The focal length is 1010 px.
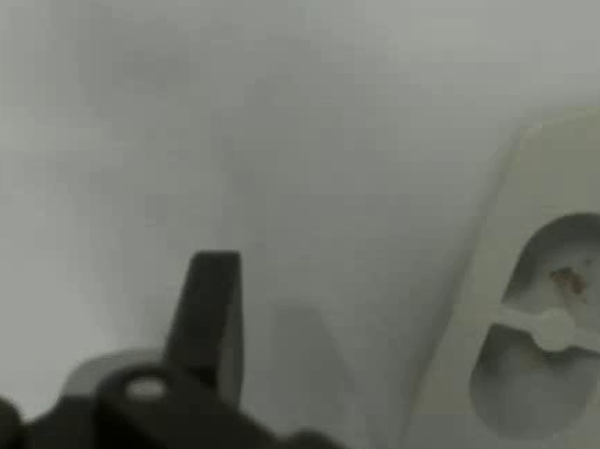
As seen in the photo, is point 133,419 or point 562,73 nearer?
point 133,419

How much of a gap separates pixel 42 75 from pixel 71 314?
4.4cm

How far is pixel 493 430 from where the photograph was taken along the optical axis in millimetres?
179

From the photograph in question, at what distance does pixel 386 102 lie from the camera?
0.171 m

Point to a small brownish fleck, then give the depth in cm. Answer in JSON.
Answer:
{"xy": [570, 283], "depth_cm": 17.4}

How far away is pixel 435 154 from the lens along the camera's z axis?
0.571 feet

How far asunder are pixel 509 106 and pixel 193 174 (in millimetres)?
55

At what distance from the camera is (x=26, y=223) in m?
0.179

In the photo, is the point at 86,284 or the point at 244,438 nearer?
the point at 244,438

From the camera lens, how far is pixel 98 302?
0.184m

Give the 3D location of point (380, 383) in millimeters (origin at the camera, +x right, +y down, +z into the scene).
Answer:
(15, 30, 189)

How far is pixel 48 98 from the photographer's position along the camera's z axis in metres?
0.171

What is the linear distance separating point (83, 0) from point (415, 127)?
0.059 metres

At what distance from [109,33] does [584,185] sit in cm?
8.2

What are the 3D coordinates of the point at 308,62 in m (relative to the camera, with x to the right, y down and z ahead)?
(0.001, -0.027, 0.169)

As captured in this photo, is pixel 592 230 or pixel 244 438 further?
pixel 592 230

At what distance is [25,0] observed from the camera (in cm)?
16.6

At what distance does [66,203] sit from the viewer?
177mm
